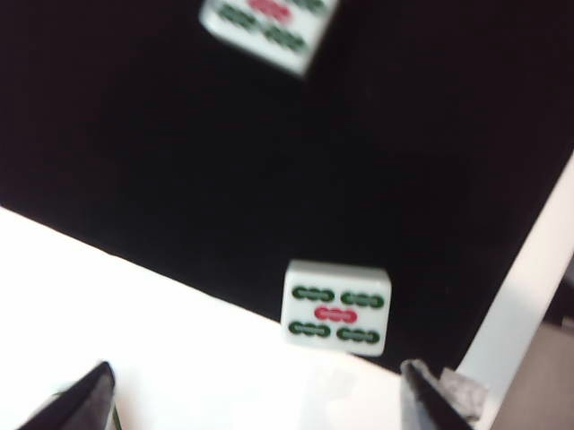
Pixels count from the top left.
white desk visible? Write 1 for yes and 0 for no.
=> 1
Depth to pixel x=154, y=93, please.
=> Its depth is about 0.186m.
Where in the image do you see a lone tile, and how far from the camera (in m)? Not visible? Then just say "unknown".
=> x=336, y=308, 0.170m
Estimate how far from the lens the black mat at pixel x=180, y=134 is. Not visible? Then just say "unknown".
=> It's roughly 0.188m from the lens.
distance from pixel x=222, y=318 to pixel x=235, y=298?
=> The distance is about 0.013m.
